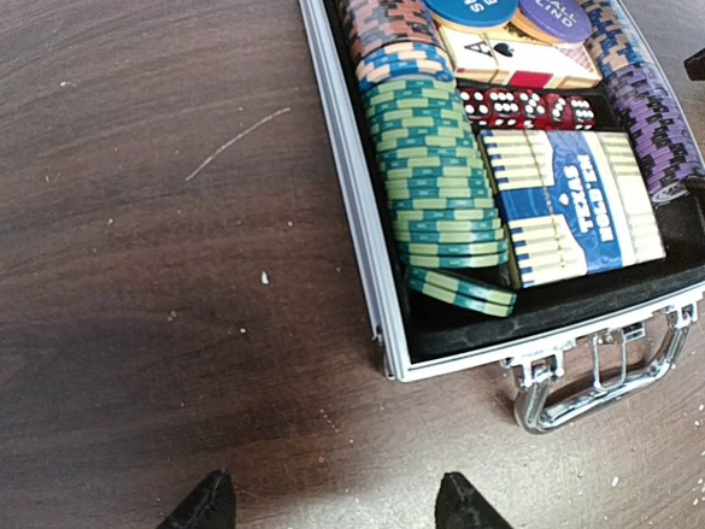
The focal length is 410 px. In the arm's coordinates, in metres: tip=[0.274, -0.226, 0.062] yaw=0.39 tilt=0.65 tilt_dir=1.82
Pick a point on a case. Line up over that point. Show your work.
Case: pixel (426, 338)
Where the gripper would land: (319, 454)
Error right in the picture: about 0.029 m
Error up in the picture: about 0.042 m
Picture right, in the arm's axes = (cos(yaw), sin(yaw)) = (cos(0.39), sin(0.39)) = (0.925, 0.380)
Picture up, in the arm's axes = (-sin(yaw), cos(yaw)) = (-0.380, 0.925)
Move = error right * picture right + error up * picture up = 0.029 * (0.925, 0.380) + 0.042 * (-0.380, 0.925) = (0.011, 0.050) m
Goal = tip + move = (0.274, -0.226) + (0.011, 0.050) = (0.285, -0.176) m
Length of the move = sqrt(0.011^2 + 0.050^2) = 0.051 m
Lined up already (within 0.02 m)? 0.051 >= 0.02, so no
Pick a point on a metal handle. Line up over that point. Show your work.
Metal handle: pixel (539, 417)
Where the gripper would land: (319, 454)
Error right in the picture: about 0.087 m
Error up in the picture: about 0.011 m
Picture right, in the arm's axes = (cos(yaw), sin(yaw)) = (cos(0.39), sin(0.39)) = (0.925, 0.380)
Picture up, in the arm's axes = (-sin(yaw), cos(yaw)) = (-0.380, 0.925)
Move = error right * picture right + error up * picture up = 0.087 * (0.925, 0.380) + 0.011 * (-0.380, 0.925) = (0.076, 0.043) m
Goal = tip + move = (0.274, -0.226) + (0.076, 0.043) = (0.350, -0.183) m
Length of the move = sqrt(0.076^2 + 0.043^2) = 0.087 m
Lined up already (within 0.02 m)? 0.087 >= 0.02, so no
